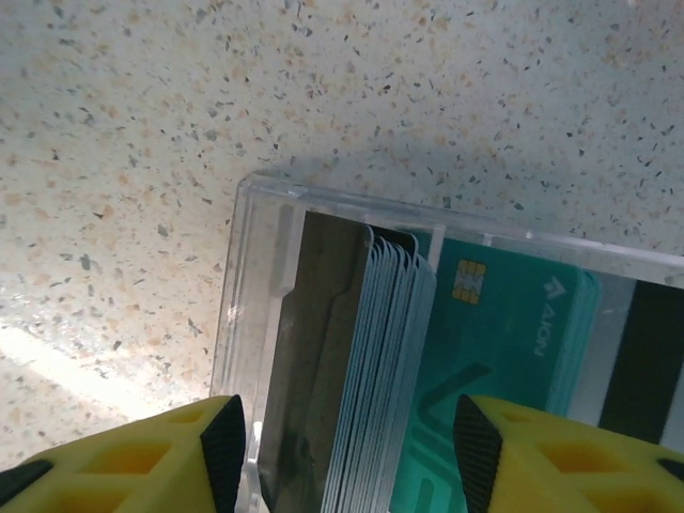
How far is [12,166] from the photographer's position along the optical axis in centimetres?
12.7

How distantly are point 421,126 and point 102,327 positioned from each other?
0.13 meters

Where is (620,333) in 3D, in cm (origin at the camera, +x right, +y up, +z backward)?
(6.7, -1.8, -10.1)

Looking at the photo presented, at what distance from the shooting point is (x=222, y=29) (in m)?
0.13

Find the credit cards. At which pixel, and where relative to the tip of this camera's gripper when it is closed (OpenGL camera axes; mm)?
(385,363), offset (8, 11, -3)

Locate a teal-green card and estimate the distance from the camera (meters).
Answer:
(502,342), 0.101 meters

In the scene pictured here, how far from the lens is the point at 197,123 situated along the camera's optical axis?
133mm

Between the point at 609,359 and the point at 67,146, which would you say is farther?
the point at 67,146

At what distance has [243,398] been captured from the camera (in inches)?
5.94

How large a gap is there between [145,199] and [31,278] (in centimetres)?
4.5

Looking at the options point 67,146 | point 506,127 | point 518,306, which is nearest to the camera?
point 518,306

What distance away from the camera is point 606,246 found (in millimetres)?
164

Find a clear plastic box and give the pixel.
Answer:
(257, 214)

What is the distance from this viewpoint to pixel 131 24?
12.6cm

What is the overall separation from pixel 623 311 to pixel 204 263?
0.12 m

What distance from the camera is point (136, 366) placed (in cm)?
14.3

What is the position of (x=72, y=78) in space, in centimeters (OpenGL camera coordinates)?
(-8.3, 5.5, -12.6)

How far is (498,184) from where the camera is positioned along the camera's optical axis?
0.15 meters

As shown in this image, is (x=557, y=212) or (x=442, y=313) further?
(x=557, y=212)
